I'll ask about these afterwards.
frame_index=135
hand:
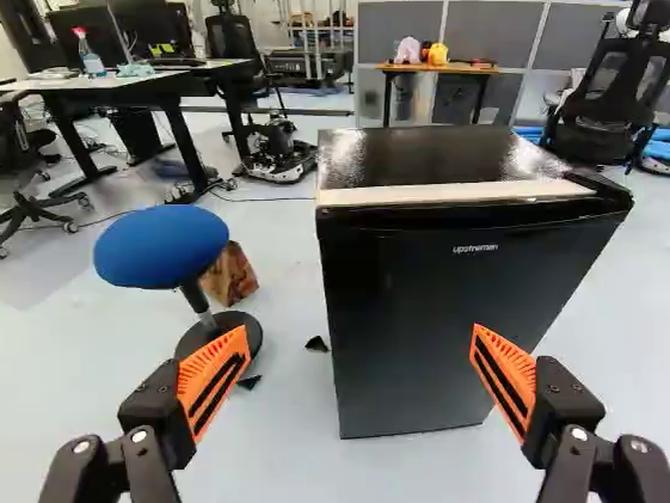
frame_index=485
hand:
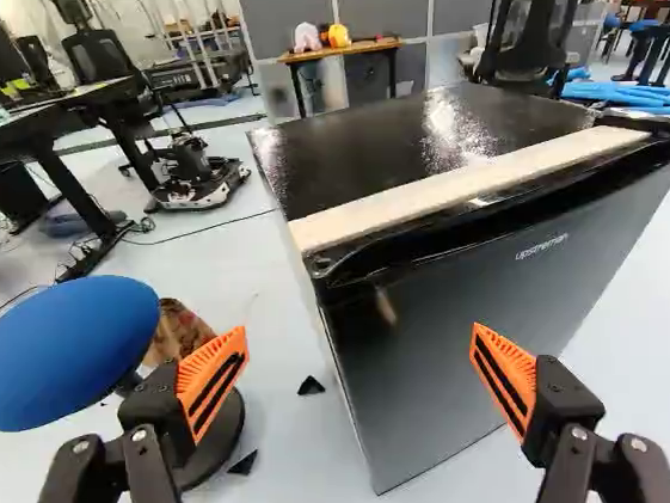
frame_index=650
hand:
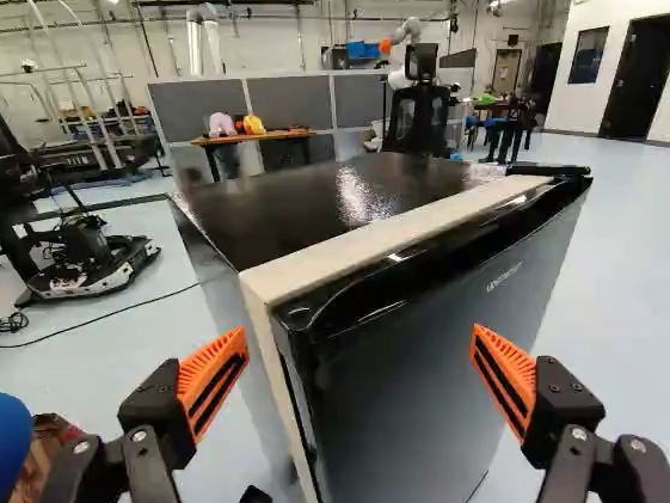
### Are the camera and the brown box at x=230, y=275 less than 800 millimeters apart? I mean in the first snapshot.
no

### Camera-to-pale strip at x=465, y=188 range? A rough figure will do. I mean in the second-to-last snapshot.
~262 millimeters

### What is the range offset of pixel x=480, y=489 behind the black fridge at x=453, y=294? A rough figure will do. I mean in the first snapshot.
~247 millimeters

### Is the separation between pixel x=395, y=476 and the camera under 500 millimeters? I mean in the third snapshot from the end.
no

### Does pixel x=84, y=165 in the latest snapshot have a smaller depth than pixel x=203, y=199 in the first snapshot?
no

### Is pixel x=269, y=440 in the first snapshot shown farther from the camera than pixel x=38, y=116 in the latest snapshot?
no

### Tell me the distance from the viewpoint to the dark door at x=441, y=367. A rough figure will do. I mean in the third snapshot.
~262 millimeters

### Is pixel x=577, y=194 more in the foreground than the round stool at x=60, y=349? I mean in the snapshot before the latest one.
yes

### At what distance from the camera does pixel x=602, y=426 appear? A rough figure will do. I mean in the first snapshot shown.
~803 millimeters

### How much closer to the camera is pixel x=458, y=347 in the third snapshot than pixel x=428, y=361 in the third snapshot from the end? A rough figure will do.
326 millimeters

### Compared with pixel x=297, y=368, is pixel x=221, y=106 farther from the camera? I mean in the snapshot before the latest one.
yes

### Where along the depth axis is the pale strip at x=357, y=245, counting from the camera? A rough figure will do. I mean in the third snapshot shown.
~226 millimeters

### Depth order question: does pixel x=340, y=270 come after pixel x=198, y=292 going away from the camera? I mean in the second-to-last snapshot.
no

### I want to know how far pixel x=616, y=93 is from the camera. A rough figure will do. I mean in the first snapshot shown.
~1396 millimeters

